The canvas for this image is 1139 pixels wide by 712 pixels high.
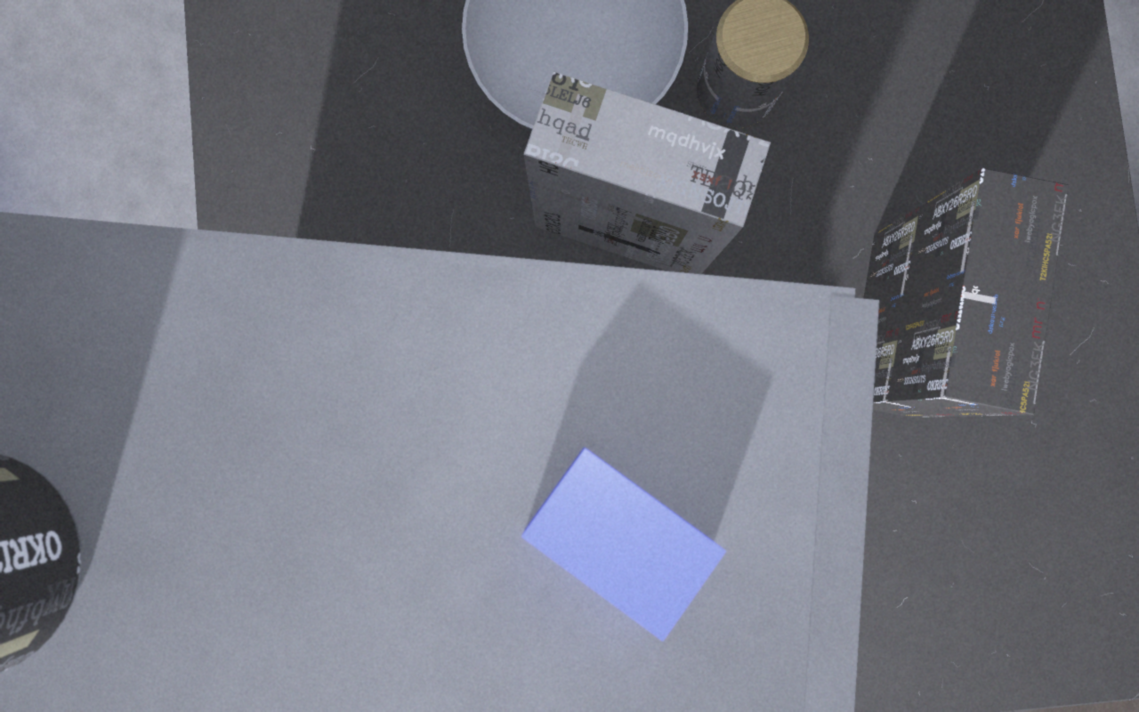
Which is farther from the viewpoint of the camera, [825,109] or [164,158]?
[164,158]

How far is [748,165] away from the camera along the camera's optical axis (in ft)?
1.808

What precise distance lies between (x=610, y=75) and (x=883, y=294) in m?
0.314

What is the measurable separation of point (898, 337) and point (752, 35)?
266mm

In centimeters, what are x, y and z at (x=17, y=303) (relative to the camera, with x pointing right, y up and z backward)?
(-19.1, 1.8, -28.6)

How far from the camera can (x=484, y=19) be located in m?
0.731

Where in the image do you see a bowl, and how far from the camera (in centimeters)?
(572, 46), 76.6 centimeters

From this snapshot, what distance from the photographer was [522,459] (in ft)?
0.926

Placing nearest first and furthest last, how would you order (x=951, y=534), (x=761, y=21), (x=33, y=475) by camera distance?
1. (x=33, y=475)
2. (x=761, y=21)
3. (x=951, y=534)

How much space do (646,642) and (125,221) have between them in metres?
1.601

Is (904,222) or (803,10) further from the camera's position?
(803,10)

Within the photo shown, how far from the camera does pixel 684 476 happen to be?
282 mm

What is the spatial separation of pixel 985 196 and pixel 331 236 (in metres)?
0.535

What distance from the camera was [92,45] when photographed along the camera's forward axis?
1601 mm

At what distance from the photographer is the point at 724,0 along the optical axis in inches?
30.49

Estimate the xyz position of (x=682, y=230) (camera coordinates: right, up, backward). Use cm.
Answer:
(8.3, 9.2, -60.7)

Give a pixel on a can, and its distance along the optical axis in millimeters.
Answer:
[751, 60], 656 millimeters

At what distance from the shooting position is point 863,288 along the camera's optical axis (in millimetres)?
753

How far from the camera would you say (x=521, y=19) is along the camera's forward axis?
0.759m
